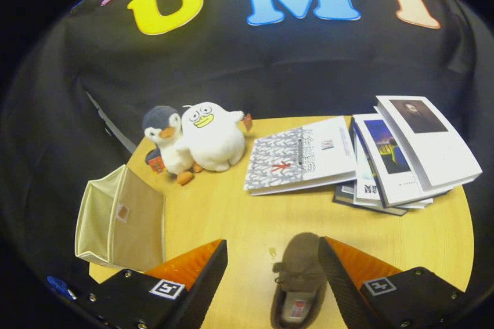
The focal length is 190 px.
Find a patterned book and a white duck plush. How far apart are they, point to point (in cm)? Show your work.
Patterned book: at (302, 159), depth ≈ 39.3 cm
White duck plush: at (213, 136), depth ≈ 42.3 cm
Gap in the image plane ≈ 20.8 cm
Depth gap = 42.3 - 39.3 = 3.0 cm
Total distance = sqrt(gap in the image plane^2 + depth gap^2) = sqrt(20.8^2 + 3.0^2) = 21.0 cm
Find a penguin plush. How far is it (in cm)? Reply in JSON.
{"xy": [162, 121], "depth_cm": 37.6}
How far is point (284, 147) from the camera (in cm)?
44.4
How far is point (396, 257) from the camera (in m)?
0.279
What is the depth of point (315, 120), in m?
0.588
